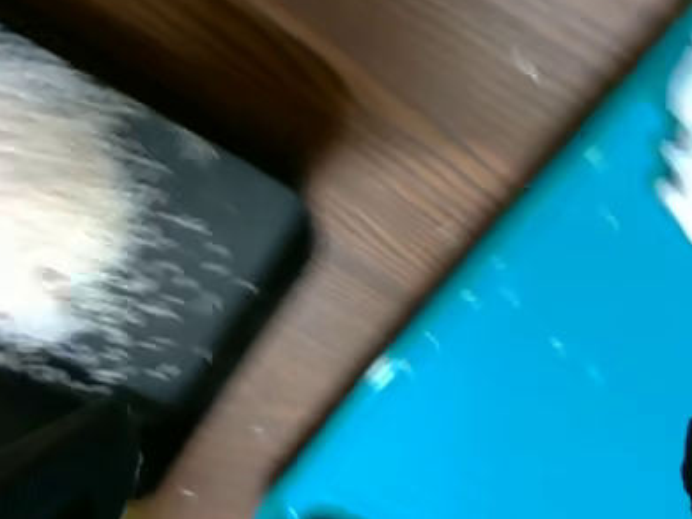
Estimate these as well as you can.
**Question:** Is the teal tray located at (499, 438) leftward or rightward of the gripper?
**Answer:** right

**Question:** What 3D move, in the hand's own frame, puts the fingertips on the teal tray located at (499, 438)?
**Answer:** 4.7 centimetres to the right, 16.4 centimetres down, 15.4 centimetres forward

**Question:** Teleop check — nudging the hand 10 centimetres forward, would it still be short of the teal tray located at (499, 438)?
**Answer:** yes

